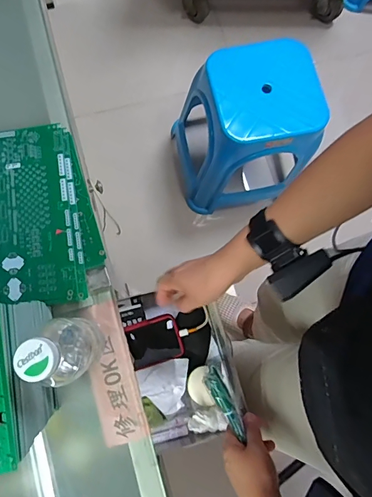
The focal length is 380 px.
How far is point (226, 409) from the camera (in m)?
0.489
